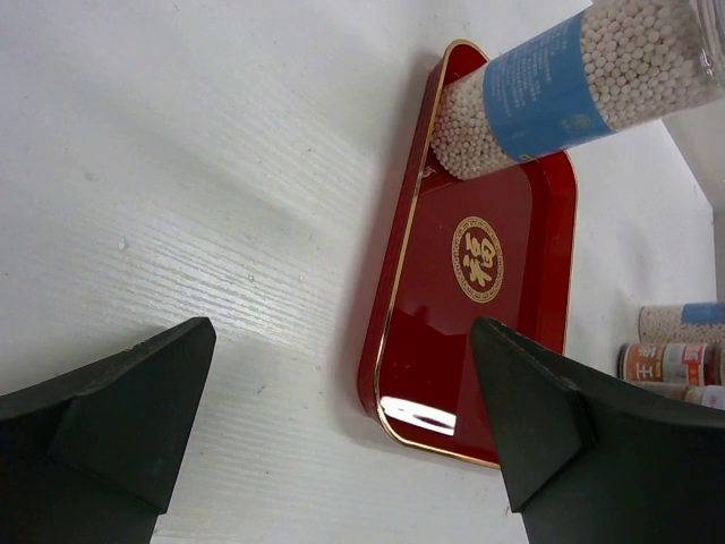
**Determine how far the end effector tips are from the red tray at (x=479, y=246).**
6.4 inches

